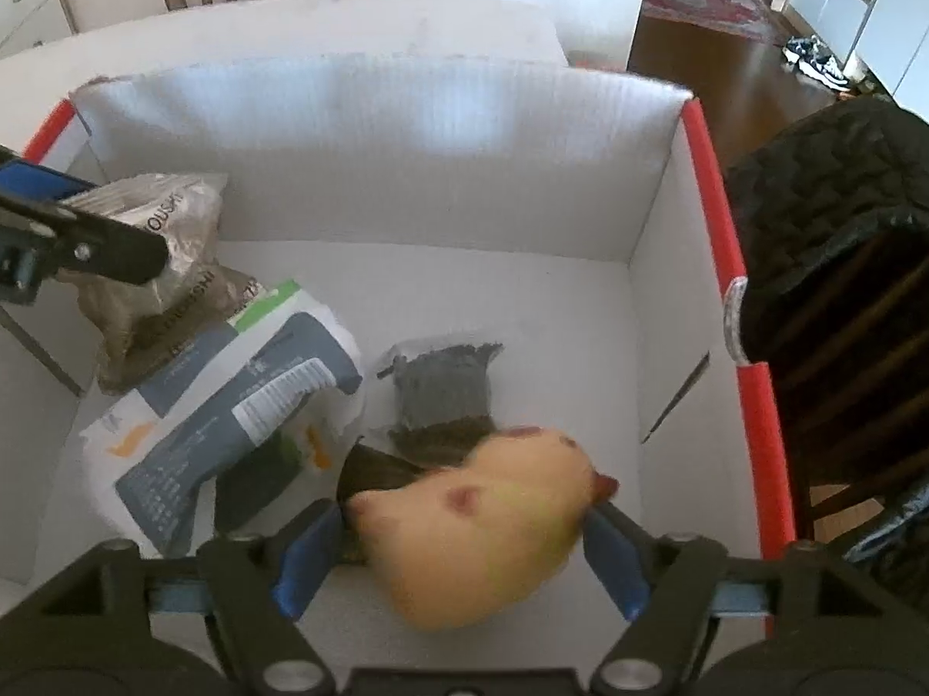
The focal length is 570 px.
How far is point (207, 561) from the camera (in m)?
0.081
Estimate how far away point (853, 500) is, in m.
0.481
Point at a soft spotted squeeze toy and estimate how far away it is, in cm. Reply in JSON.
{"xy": [462, 544], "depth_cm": 12.1}
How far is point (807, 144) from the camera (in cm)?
44.5
